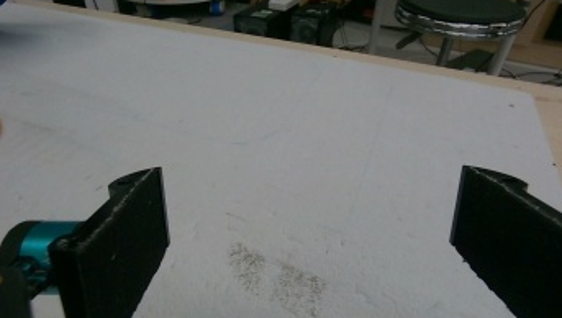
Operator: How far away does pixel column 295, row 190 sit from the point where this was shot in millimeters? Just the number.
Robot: 226
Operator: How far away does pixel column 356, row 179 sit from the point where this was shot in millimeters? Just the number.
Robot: 237
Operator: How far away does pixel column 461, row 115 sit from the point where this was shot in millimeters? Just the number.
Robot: 307
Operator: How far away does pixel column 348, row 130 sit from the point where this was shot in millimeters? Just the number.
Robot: 285
